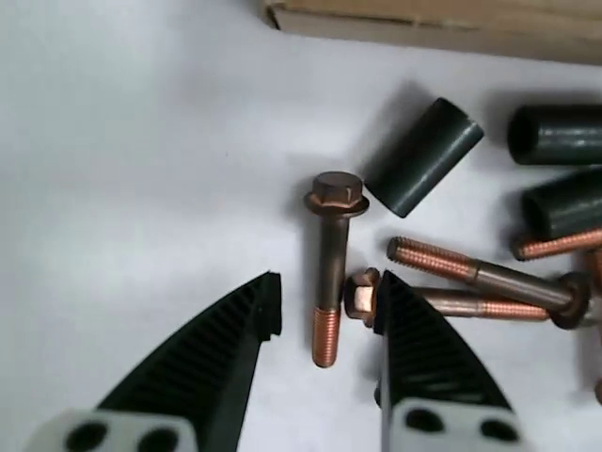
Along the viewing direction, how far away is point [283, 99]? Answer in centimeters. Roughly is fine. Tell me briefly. In camera coordinates, point [283, 99] has a depth of 14 cm.
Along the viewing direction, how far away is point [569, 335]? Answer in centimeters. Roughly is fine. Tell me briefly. In camera coordinates, point [569, 335] has a depth of 17 cm.
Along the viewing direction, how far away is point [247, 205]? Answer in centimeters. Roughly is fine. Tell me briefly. In camera coordinates, point [247, 205] has a depth of 15 cm.
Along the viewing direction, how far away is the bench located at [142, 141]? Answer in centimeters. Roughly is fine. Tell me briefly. In camera coordinates, the bench located at [142, 141] has a depth of 14 cm.
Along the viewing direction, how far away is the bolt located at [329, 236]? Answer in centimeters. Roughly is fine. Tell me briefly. In camera coordinates, the bolt located at [329, 236] has a depth of 14 cm.
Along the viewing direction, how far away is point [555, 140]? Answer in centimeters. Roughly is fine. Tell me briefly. In camera coordinates, point [555, 140] has a depth of 13 cm.
